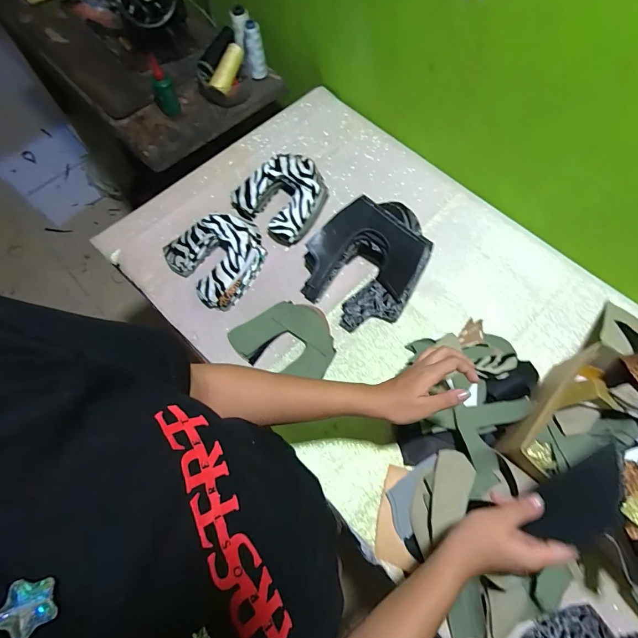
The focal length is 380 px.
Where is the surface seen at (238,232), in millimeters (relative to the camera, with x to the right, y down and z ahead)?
(-144, -154, 674)

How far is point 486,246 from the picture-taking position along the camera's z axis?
2.352ft

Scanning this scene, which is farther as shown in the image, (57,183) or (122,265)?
(57,183)

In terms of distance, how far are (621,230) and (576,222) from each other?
0.066 m

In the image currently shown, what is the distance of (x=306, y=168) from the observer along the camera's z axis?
2.359ft

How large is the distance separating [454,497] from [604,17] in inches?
24.74

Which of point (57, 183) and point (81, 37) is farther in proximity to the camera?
point (57, 183)

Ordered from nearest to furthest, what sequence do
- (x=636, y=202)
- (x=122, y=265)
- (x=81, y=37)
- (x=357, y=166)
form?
(x=636, y=202), (x=122, y=265), (x=357, y=166), (x=81, y=37)

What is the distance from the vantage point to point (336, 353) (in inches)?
25.11

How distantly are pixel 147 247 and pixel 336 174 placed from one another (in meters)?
0.409

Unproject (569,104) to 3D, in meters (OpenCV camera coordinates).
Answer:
(0.367, -0.315, 0.559)

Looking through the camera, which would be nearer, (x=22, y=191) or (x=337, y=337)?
(x=337, y=337)

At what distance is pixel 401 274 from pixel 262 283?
0.829 ft

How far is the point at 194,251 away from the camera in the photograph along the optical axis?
27.07 inches

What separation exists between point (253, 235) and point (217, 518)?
0.554m

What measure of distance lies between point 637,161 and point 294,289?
1.791ft

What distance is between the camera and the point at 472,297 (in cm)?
67.2

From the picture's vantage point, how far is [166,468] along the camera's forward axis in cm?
20.9

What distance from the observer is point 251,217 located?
2.464 feet

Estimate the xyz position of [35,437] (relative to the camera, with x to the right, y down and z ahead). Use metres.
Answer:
(-0.132, 0.055, 0.175)

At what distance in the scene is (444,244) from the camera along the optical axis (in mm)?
722

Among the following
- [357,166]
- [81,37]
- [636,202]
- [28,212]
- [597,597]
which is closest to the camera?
[597,597]

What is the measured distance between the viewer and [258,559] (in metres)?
0.223
